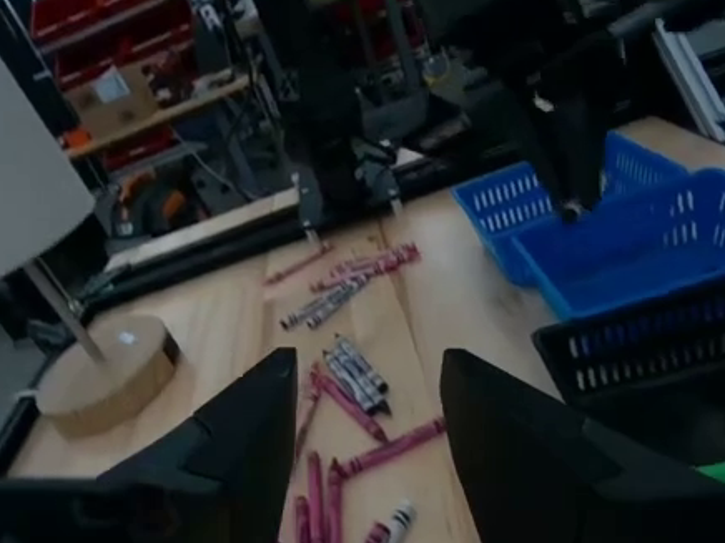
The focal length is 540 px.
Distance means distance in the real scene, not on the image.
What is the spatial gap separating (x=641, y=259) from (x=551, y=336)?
0.520 feet

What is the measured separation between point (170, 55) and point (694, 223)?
9.402ft

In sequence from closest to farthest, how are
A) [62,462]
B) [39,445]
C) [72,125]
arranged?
[62,462], [39,445], [72,125]

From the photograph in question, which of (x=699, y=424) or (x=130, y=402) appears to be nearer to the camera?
(x=699, y=424)

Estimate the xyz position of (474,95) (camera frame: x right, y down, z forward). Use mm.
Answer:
(63, -99, 310)

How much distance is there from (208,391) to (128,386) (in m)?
0.073

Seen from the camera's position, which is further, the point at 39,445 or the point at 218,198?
the point at 218,198

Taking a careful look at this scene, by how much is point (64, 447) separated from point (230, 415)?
1.610 feet

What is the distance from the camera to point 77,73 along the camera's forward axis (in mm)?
3295

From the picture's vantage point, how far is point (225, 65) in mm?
2736

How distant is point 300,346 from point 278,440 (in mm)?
406

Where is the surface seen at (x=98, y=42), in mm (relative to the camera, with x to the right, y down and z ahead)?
(-1663, -1448, 3294)

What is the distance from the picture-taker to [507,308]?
43.6 centimetres

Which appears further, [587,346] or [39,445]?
[39,445]

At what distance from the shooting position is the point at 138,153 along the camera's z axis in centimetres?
334.9

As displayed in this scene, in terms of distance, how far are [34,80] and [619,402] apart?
4.030 meters

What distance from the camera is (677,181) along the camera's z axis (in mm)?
406

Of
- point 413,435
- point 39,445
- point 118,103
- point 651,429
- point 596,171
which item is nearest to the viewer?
point 596,171

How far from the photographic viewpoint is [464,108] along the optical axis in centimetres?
31.7

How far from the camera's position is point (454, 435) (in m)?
0.099

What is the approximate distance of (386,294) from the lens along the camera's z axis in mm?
507

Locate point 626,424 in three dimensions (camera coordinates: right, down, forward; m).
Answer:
(0.150, 0.087, 0.315)

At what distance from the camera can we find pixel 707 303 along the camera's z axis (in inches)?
12.43
